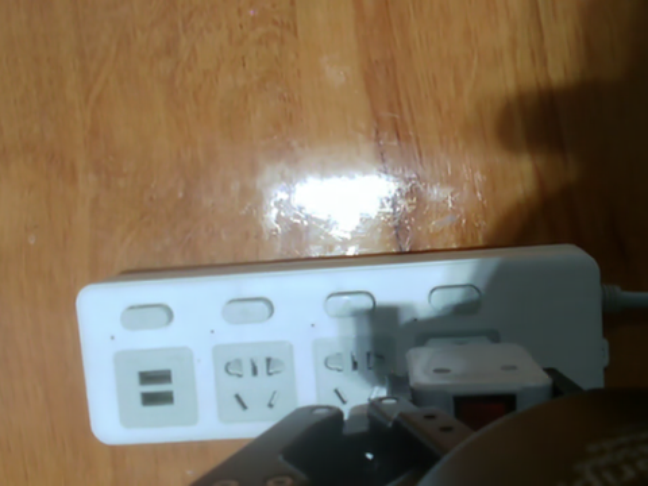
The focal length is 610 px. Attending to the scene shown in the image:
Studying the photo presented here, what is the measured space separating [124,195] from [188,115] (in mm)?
47

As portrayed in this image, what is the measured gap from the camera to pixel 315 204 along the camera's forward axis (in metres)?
0.276

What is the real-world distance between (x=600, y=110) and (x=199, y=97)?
0.176 metres

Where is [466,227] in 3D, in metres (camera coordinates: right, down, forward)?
(0.063, -0.007, 0.267)

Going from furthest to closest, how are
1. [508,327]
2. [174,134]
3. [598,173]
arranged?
[174,134] > [598,173] > [508,327]

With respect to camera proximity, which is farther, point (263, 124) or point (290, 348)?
point (263, 124)

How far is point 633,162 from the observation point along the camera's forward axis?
0.833 feet

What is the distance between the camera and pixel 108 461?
302mm

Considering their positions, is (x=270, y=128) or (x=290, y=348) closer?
(x=290, y=348)

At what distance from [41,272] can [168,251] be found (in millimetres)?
62

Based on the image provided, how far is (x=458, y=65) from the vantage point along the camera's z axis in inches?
10.30

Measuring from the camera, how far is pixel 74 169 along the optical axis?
0.291 m

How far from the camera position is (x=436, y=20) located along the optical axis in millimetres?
261

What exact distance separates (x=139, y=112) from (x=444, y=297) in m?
0.160

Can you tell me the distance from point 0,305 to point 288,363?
149mm

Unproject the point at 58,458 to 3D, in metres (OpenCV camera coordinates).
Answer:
(-0.128, 0.104, 0.306)

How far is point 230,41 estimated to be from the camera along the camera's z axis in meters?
0.275

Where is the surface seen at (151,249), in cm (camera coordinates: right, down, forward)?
(-7.9, 0.3, 28.9)

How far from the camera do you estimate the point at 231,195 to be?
0.281 meters

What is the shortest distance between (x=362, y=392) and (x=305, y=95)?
0.131 m

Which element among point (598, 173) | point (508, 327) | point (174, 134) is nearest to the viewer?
point (508, 327)

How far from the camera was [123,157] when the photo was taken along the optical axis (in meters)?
0.287

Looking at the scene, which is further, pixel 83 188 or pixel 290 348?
pixel 83 188
